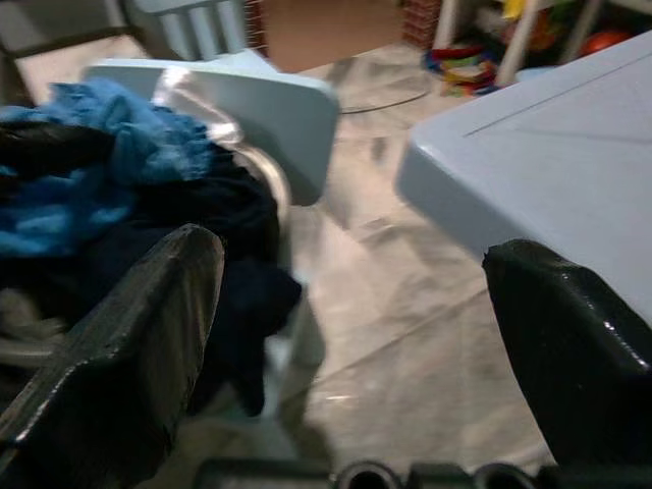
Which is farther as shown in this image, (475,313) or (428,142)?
(475,313)

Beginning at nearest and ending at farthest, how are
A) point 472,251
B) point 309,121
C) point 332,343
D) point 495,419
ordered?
point 472,251 → point 309,121 → point 495,419 → point 332,343

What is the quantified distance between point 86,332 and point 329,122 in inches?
19.79

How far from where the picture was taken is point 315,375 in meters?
0.95

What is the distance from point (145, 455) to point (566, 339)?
73 millimetres

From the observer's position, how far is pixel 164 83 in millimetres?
482

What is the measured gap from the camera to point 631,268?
0.18m

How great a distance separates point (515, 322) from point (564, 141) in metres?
0.21

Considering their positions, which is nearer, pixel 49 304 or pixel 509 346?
pixel 509 346

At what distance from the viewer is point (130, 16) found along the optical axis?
121.0 cm

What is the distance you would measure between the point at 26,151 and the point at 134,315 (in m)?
0.26

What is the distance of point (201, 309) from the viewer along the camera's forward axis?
0.289 ft

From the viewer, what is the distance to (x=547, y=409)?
0.253 ft

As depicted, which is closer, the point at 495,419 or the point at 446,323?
the point at 495,419

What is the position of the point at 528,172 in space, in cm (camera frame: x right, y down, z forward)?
(11.1, -3.8, 22.8)

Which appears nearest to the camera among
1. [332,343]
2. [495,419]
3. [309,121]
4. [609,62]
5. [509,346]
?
[509,346]

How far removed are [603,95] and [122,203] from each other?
35.8cm

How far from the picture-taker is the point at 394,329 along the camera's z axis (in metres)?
1.03

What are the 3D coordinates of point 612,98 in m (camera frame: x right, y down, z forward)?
(0.197, -0.098, 0.284)

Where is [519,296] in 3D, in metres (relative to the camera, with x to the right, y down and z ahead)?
(0.040, 0.012, 0.086)

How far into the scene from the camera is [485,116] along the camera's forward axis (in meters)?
0.26

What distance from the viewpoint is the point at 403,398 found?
90.9 cm

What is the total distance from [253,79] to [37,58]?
34.03 inches
